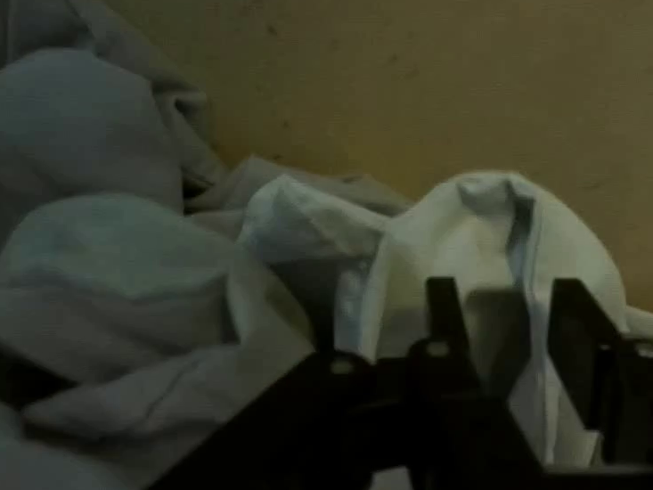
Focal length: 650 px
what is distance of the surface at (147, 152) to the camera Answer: 21.9 cm
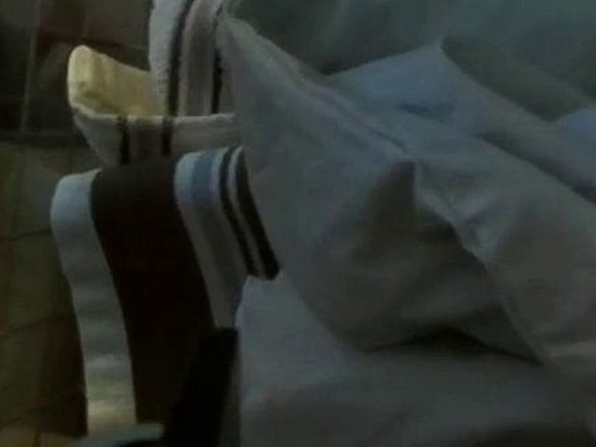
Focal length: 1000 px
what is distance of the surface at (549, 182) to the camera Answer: 20.5 cm
